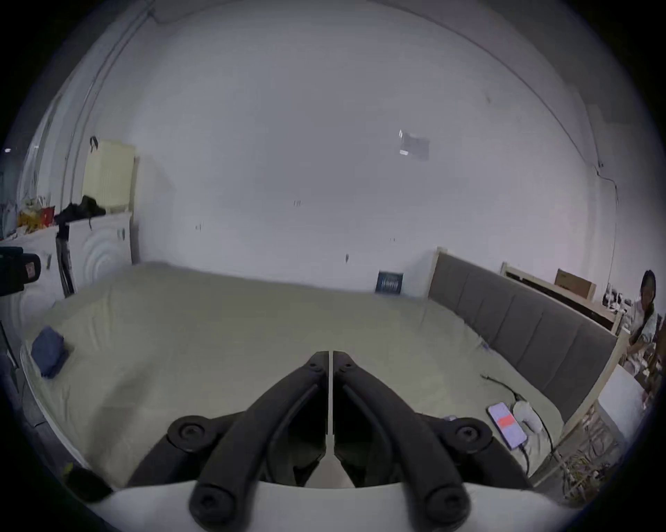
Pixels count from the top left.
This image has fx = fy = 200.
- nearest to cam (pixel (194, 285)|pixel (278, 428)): pixel (278, 428)
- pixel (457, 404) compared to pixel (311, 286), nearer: pixel (457, 404)
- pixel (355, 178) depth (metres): 1.08
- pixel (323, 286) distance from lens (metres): 1.23
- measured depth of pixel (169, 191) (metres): 0.98
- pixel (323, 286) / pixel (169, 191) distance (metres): 1.26
